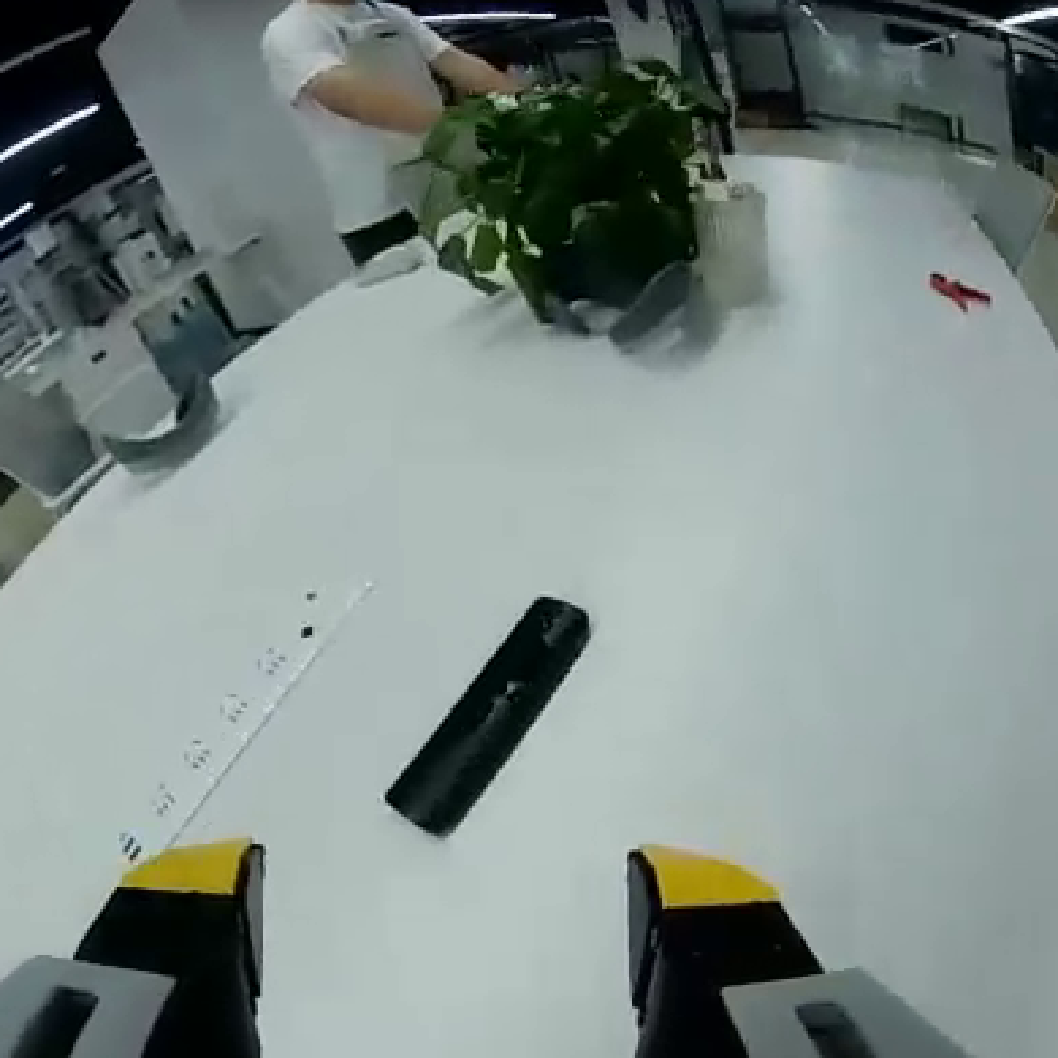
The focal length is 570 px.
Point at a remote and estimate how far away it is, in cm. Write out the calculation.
Position in the image: (489, 712)
Opposite edges: (465, 692), (523, 737)
Apparent span = sqrt((523 - 465)^2 + (737 - 692)^2) = 73 px
True span ≈ 4.1 cm
Distance from the camera = focal length * true span / apparent span = 570 * 4.1 / 73 = 32.0 cm
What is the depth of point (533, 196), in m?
0.49
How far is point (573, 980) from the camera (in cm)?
20.5
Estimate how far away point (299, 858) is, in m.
0.28
